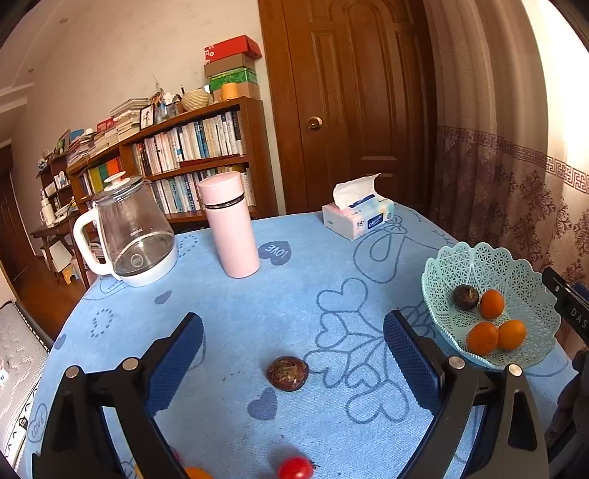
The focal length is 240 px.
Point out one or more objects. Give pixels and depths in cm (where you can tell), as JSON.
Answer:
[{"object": "blue-clothed worktop", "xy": [295, 294], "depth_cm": 32.7}, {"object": "mint lattice basket", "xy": [483, 263], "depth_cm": 27.4}, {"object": "kettle", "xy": [130, 236], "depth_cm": 34.9}, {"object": "dark brown fruit", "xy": [287, 373], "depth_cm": 20.2}, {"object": "red tomato", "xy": [294, 469]}]

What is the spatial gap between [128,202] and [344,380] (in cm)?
42.1

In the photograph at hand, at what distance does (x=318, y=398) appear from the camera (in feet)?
0.634

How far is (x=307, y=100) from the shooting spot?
3.299 ft

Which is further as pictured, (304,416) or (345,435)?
(304,416)

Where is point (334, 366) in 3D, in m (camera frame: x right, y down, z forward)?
(0.042, 0.134, 0.223)

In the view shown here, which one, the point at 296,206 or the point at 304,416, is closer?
the point at 304,416

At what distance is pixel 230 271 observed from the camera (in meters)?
0.373

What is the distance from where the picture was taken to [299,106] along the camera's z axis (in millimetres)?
1027

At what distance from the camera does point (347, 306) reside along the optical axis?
294 millimetres

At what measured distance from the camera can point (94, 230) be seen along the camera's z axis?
1414 millimetres

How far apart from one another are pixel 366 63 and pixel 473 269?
1065mm

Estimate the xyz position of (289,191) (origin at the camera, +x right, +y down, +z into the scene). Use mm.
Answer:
(-26, -259, 1247)

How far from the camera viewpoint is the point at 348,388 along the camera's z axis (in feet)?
0.650

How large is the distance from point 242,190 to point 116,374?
29.9 cm

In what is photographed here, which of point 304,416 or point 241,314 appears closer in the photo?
point 304,416

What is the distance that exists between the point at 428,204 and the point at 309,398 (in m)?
1.230

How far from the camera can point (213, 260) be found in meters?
0.423
